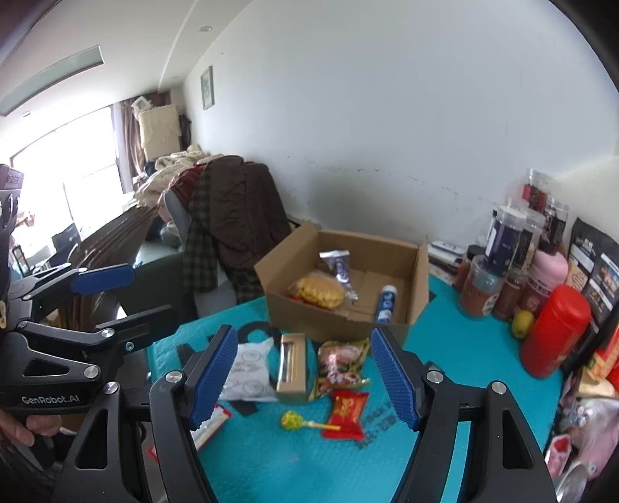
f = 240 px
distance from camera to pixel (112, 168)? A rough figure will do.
roughly 2.37 metres
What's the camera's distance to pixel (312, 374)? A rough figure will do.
roughly 0.33 metres
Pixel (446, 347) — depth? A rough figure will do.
roughly 0.34 metres
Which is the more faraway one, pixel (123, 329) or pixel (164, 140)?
pixel (164, 140)
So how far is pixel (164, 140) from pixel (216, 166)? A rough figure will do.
roughly 2.21 metres
